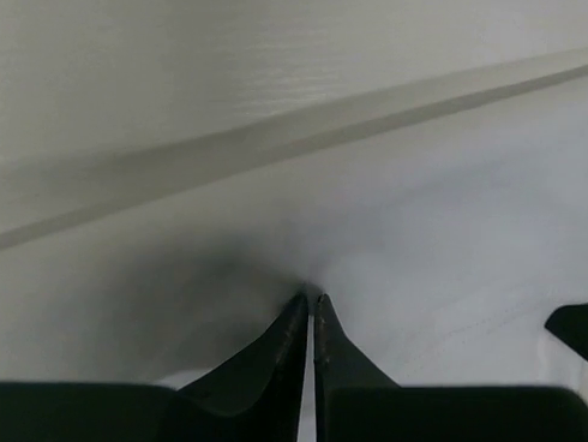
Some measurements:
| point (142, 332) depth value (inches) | 5.1 |
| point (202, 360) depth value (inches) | 5.6 |
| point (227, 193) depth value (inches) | 4.9 |
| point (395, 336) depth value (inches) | 6.9 |
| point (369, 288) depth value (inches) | 6.2 |
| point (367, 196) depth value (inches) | 5.6 |
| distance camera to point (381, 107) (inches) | 5.3 |
